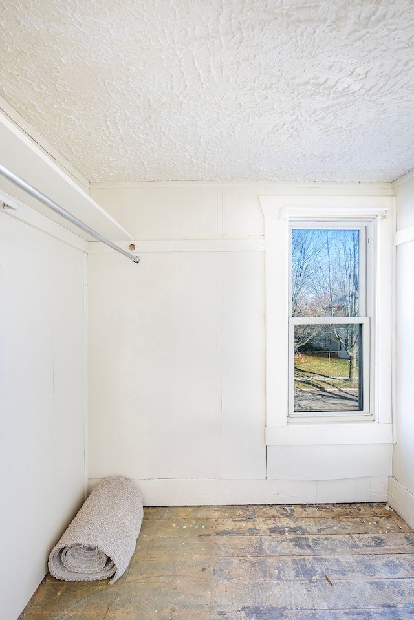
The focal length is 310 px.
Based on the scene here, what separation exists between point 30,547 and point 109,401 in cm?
83

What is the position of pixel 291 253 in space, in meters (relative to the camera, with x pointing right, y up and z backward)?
(0.60, 0.40, -2.18)

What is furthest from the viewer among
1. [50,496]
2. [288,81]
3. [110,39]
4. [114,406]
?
[114,406]

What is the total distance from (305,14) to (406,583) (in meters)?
2.34

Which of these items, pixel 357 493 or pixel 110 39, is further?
pixel 357 493

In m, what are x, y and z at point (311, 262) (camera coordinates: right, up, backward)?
(0.74, 0.34, -2.18)

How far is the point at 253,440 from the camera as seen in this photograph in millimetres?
2066

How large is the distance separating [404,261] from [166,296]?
5.14 feet

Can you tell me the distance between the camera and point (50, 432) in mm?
1560

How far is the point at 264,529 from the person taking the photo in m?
1.83

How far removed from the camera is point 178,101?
128 centimetres

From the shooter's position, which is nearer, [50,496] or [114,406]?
[50,496]

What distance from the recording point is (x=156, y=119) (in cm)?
140

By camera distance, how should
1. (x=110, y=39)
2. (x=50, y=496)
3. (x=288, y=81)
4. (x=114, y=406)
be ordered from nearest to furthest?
(x=110, y=39) → (x=288, y=81) → (x=50, y=496) → (x=114, y=406)

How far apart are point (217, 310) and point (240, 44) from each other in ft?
4.51

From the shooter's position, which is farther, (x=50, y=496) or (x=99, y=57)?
(x=50, y=496)

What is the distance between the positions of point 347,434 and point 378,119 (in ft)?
6.04

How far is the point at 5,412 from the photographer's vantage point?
1232mm

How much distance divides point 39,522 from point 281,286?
1.84 m

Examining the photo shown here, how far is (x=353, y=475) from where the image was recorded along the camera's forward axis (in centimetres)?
209

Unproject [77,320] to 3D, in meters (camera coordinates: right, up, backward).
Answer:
(-0.80, -0.07, -1.91)

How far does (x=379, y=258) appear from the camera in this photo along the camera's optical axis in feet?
6.87

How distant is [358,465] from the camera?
82.1 inches
